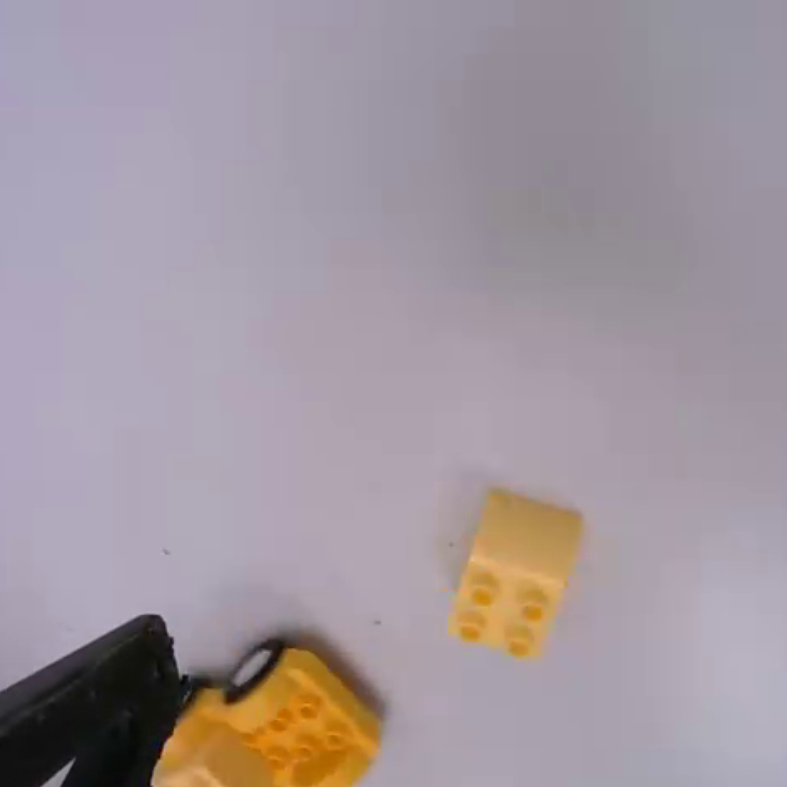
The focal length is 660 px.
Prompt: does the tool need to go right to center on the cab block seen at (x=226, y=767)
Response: No.

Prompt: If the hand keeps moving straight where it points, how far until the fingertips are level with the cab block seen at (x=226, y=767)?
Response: 8.8 centimetres.

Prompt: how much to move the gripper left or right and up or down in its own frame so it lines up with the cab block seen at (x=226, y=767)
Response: Left by 9.9 centimetres and down by 15.2 centimetres.

